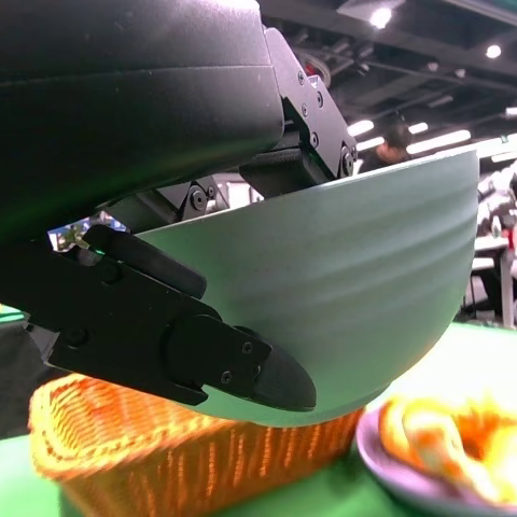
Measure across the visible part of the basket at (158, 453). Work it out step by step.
Physical size ≈ 21.9 cm
Edge pixels: (29, 439), (311, 473)
Size in the image = √((311 − 29)² + (473 − 439)²) = 284 px
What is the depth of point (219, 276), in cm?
14.8
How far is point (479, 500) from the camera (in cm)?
27.2
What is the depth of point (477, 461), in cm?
29.8
